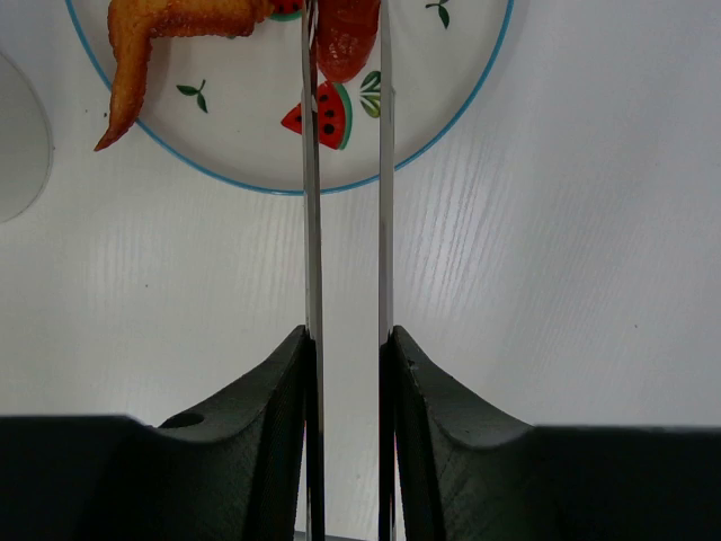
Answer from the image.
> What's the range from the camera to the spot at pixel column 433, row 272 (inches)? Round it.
10 in
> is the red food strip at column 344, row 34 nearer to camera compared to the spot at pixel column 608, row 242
yes
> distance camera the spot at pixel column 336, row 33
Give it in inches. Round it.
8 in
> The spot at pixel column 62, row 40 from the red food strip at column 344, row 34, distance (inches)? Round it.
6 in
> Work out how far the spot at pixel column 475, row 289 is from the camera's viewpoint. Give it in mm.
265 mm
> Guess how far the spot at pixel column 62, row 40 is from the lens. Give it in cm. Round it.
22 cm
